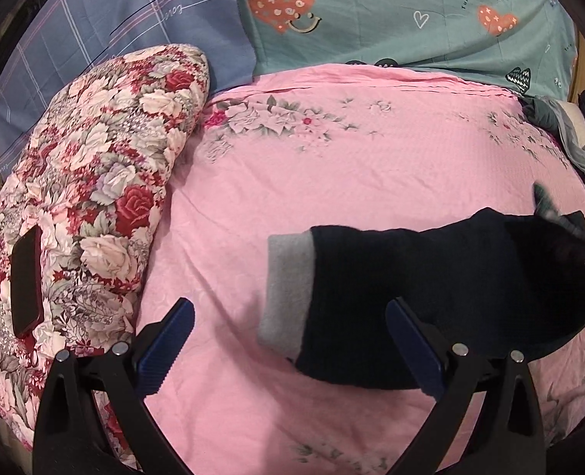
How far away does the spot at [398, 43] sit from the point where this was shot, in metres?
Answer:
The camera is 0.386 metres from the spot at [398, 43].
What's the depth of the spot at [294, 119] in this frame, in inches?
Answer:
Close to 15.2 inches.
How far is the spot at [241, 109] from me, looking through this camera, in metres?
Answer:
Maybe 0.434 metres.
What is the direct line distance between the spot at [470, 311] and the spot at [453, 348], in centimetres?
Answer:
Approximately 14.7 centimetres.
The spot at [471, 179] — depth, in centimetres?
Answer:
It's 26.3 centimetres away.
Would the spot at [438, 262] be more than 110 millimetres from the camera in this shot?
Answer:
yep
